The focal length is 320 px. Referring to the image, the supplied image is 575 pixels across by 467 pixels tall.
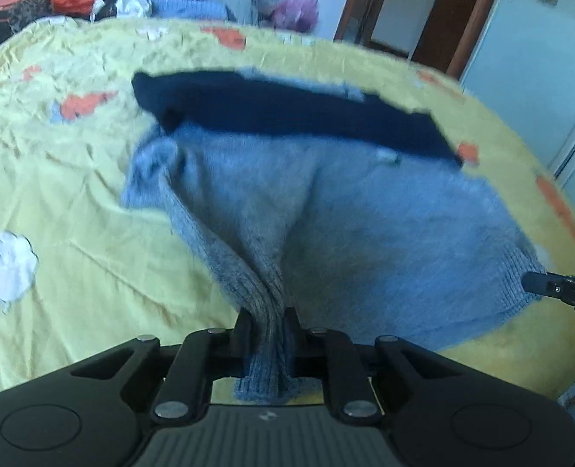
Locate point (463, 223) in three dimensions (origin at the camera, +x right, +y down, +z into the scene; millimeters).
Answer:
(178, -11, 289)

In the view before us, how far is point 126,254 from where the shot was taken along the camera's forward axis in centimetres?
20.2

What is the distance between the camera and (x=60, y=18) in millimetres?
460

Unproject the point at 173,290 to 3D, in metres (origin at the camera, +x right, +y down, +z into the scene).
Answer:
(-0.073, 0.037, 0.197)

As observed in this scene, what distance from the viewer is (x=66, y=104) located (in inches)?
11.67

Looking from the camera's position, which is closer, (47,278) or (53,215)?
(47,278)

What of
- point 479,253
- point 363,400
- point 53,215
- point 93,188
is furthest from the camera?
point 479,253

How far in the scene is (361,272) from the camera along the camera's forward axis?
0.229 meters

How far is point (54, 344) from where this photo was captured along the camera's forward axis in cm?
14.7

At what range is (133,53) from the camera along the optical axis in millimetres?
422

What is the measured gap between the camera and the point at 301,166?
30.0 cm

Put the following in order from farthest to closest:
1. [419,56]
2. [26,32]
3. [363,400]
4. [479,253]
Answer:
[419,56]
[26,32]
[479,253]
[363,400]

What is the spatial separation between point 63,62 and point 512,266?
66.0 cm

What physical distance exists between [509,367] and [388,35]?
445.1cm

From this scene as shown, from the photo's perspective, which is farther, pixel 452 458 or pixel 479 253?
pixel 479 253

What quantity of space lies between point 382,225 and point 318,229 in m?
0.061

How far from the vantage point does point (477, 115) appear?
0.693m

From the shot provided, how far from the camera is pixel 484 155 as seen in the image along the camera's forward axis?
512 millimetres

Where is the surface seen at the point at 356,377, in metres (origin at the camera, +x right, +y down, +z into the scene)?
(0.017, 0.035, 0.072)

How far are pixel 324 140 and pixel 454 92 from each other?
2.252 feet

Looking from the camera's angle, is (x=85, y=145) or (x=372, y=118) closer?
(x=85, y=145)

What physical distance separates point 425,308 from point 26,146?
399 mm

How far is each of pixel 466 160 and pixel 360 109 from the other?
0.209 m
